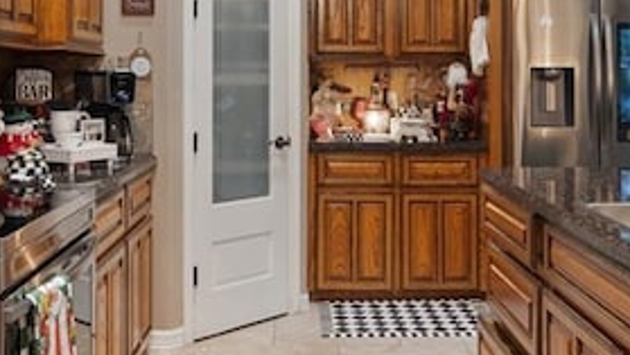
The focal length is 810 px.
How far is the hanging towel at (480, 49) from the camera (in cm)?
473.8
